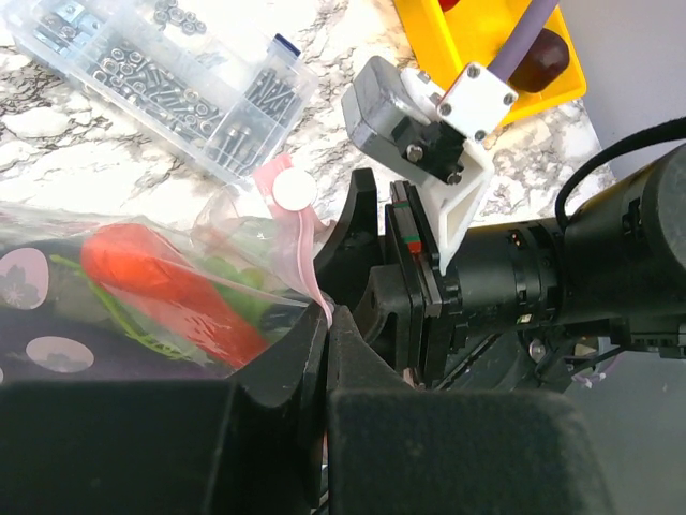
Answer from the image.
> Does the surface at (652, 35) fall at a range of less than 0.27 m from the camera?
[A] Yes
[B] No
B
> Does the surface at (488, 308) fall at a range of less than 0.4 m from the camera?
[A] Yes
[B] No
A
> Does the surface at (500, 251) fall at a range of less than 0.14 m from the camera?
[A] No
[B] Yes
A
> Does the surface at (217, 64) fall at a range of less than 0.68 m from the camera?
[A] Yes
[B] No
A
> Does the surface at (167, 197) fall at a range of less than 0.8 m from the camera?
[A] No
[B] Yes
B
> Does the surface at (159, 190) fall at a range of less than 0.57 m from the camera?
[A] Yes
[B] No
A
